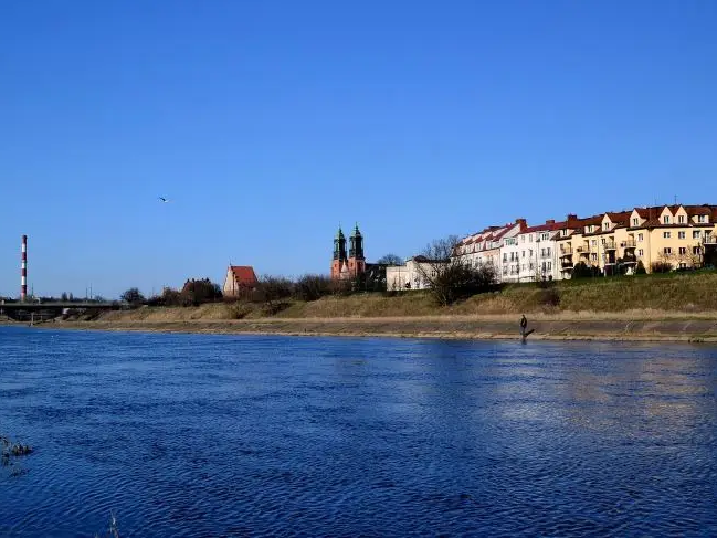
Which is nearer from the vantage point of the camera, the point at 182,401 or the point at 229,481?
the point at 229,481

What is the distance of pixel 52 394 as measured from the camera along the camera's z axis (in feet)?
105

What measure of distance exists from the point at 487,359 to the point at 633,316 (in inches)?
1005

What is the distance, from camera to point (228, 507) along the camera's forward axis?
14088 millimetres

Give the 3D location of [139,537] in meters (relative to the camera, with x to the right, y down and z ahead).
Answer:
(-3.47, 4.26, 12.46)

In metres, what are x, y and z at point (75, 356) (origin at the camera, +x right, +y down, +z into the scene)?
(-22.08, 6.82, 61.36)

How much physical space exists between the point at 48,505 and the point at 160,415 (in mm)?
10902

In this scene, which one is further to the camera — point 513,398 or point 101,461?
point 513,398

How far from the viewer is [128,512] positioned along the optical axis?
1399cm

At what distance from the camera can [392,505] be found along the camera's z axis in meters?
14.0

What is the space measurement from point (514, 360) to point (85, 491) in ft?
108

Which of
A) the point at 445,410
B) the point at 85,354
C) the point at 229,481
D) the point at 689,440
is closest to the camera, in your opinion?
the point at 229,481

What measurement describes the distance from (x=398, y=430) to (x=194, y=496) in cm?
796

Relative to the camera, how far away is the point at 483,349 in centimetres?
5672

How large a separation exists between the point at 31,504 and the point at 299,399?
14967 millimetres

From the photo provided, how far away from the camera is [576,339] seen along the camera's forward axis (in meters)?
64.2

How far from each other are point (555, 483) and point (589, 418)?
8.32 m

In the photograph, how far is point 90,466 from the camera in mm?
17674

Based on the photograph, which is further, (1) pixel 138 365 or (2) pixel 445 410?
(1) pixel 138 365

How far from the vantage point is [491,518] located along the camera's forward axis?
43.1ft

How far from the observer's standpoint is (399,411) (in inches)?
998

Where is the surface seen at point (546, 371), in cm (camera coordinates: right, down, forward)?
(906, 496, 3769)

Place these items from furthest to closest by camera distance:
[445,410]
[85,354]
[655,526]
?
[85,354]
[445,410]
[655,526]
